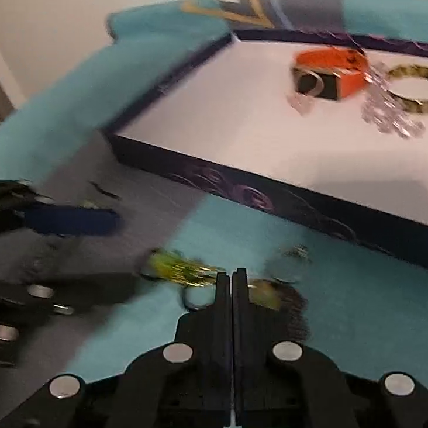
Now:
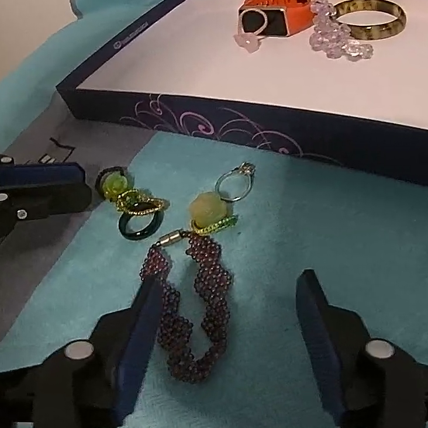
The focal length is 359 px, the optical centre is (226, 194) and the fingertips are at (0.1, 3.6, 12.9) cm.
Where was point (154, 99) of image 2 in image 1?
[211, 168]
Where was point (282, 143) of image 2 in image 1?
[338, 229]
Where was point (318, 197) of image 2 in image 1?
[370, 286]
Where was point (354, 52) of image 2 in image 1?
[405, 130]
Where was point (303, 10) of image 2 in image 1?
[356, 76]
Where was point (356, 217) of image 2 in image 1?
[404, 308]
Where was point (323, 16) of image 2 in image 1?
[376, 88]
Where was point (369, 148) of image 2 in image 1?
[420, 245]
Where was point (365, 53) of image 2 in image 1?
[416, 132]
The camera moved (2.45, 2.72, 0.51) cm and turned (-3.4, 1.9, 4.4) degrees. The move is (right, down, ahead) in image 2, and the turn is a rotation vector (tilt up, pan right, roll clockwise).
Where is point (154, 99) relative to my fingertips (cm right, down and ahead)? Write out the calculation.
In image 1: (211, 168)
Lens distortion: small
Corrected for the turn = (211, 168) rotated by (3.4, -1.9, -4.4) degrees = (196, 148)
Parallax in y = 148 - 99 = 49 px
Pixels from centre = 148 - 194 = -46 px
Depth = (focal length · move down - pixels from centre · move ahead) / parallax = (359 · 2.72 - (-46) · 0.51) / 49 = (976.48 - (-23.46)) / 49 = 999.94 / 49 = 20.4 cm
Right of the camera ≈ -4.3 cm
Down from the camera ≈ -5.6 cm
From the fingertips = (right, down, depth) - fingertips = (-4.3, -5.6, 20.4) - (0.1, 3.6, 12.9) = (-4.4, -9.2, 7.5) cm
Would closing now pinch that exact spot? no
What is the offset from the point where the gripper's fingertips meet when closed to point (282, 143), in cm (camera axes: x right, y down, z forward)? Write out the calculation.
In image 1: (338, 229)
Lens distortion: small
Corrected for the turn = (338, 229) rotated by (3.4, -1.9, -4.4) degrees = (326, 199)
Parallax in y = 199 - 143 = 56 px
Pixels from centre = 199 - 194 = 5 px
Depth = (focal length · move down - pixels from centre · move ahead) / parallax = (359 · 2.72 - 5 · 0.51) / 56 = (976.48 - 2.55) / 56 = 973.93 / 56 = 17.4 cm
Right of the camera = (x - centre x) · depth / focal length = (282 - 226) · 17.4 / 359 = 2.7 cm
Down from the camera = (y - centre y) · depth / focal length = (143 - 194) · 17.4 / 359 = -2.5 cm
From the fingertips = (right, down, depth) - fingertips = (2.7, -2.5, 17.4) - (0.1, 3.6, 12.9) = (2.6, -6.1, 4.5) cm
Would closing now pinch that exact spot? no
